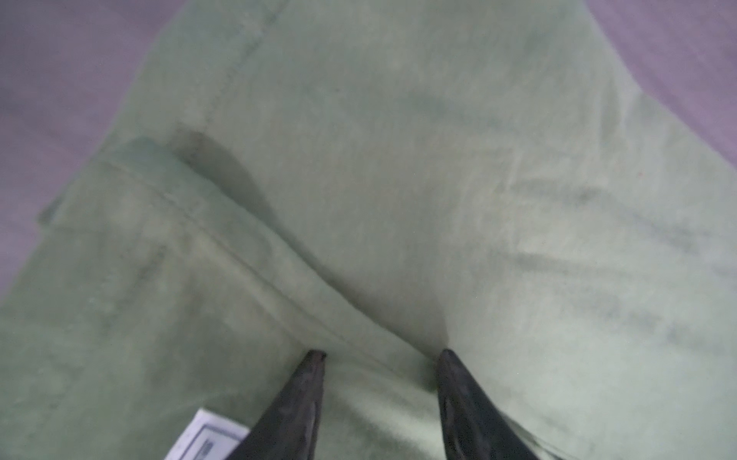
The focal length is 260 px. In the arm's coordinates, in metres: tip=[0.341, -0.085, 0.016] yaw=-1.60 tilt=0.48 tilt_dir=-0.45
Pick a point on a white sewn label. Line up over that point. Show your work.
White sewn label: at (211, 436)
Spot straight below the gripper: (372, 371)
Error right in the picture: about -0.053 m
Error up in the picture: about -0.013 m
Picture right, in the arm's axes = (cos(yaw), sin(yaw)) = (cos(-1.60), sin(-1.60)) = (-0.029, -1.000)
Picture up, in the arm's axes = (-sin(yaw), cos(yaw)) = (1.000, -0.029)
Move = error right * picture right + error up * picture up = -0.053 * (-0.029, -1.000) + (-0.013) * (1.000, -0.029) = (-0.011, 0.053) m
Target = tip + move = (0.341, -0.085) + (-0.011, 0.053) = (0.330, -0.032) m
Length of the move = sqrt((-0.011)^2 + 0.053^2) = 0.054 m
Lined up already (within 0.02 m)? 0.054 >= 0.02, so no
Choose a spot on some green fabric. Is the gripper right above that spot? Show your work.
Green fabric: at (374, 181)
Spot straight below the gripper: (372, 371)
Error right in the picture: about 0.002 m
Error up in the picture: about 0.065 m
Picture right, in the arm's axes = (cos(yaw), sin(yaw)) = (cos(-1.60), sin(-1.60)) = (-0.029, -1.000)
Picture up, in the arm's axes = (-sin(yaw), cos(yaw)) = (1.000, -0.029)
Move = error right * picture right + error up * picture up = 0.002 * (-0.029, -1.000) + 0.065 * (1.000, -0.029) = (0.065, -0.004) m
Target = tip + move = (0.341, -0.085) + (0.065, -0.004) = (0.406, -0.089) m
Length of the move = sqrt(0.065^2 + (-0.004)^2) = 0.065 m
Lined up (within 0.02 m)? 0.065 >= 0.02, so no
